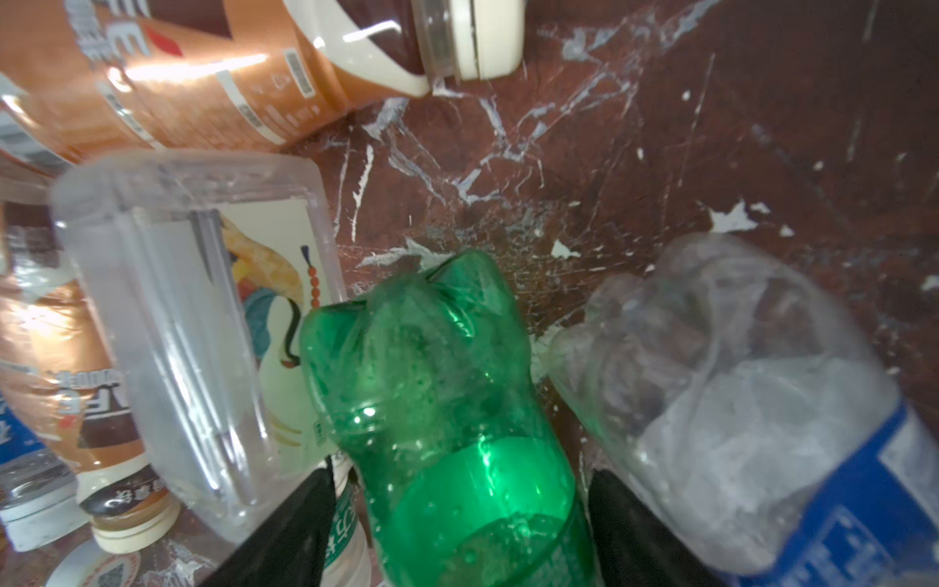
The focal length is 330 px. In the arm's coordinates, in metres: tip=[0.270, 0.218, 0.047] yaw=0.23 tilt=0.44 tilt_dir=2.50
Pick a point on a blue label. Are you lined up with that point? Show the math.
Blue label: at (849, 514)
Spot straight below the gripper: (482, 418)
Gap right in the image ~ 0.082 m
Gap up in the image ~ 0.016 m (measured in the arm's xy plane; from this camera angle, the point appears below the landing spot)
Image right, in the arm's axes = (cos(yaw), sin(yaw)) = (cos(0.23), sin(0.23)) = (0.974, 0.228)
Image up, in the arm's axes = (-sin(yaw), cos(yaw)) = (-0.228, 0.974)
Move = gap right * image right + gap up * image up = 0.082 * (0.974, 0.228) + 0.016 * (-0.228, 0.974) = (0.076, 0.034) m
Goal = tip + move = (0.270, 0.218) + (0.076, 0.034) = (0.346, 0.252) m
Distance to move = sqrt(0.076**2 + 0.034**2) = 0.083 m
Lined up (within 0.02 m)? 0.083 >= 0.02, so no
